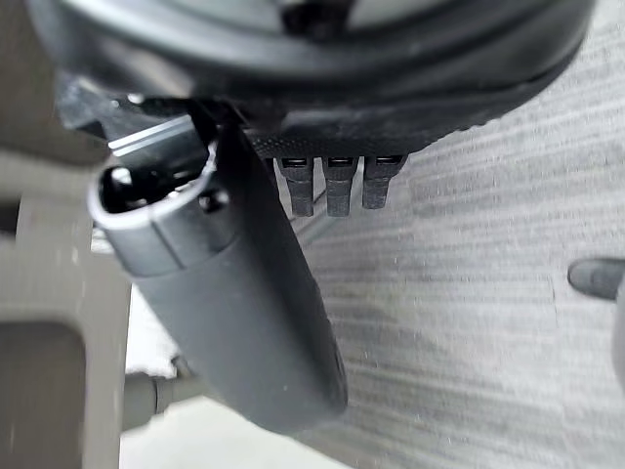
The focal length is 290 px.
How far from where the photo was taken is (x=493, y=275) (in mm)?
551

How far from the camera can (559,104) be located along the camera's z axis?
0.503 metres

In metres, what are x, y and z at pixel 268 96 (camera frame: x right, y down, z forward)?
(-0.008, -0.023, 0.046)

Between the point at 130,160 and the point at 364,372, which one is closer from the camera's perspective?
the point at 130,160

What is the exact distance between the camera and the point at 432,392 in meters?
0.609

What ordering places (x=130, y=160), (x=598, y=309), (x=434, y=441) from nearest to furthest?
(x=130, y=160), (x=598, y=309), (x=434, y=441)

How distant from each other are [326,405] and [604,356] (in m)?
0.600

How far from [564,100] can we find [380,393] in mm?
680

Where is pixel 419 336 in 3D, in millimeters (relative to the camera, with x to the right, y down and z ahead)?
(219, 208, 633)

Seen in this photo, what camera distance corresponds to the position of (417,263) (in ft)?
2.114

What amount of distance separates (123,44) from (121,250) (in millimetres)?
29

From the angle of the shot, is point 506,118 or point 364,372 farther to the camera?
point 364,372

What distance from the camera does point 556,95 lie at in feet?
1.659

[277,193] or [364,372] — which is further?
[364,372]

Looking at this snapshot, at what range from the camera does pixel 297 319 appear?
6.1cm

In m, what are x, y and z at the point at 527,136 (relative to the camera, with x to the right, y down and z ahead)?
(0.378, -0.186, 0.527)

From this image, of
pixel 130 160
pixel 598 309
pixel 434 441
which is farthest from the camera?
pixel 434 441

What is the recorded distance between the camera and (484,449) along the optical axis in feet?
1.779

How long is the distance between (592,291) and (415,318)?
298mm

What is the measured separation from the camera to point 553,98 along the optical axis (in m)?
0.509

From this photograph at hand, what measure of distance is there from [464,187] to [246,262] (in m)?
0.631

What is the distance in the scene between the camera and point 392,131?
0.060 metres

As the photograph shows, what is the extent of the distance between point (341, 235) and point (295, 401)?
72.6cm
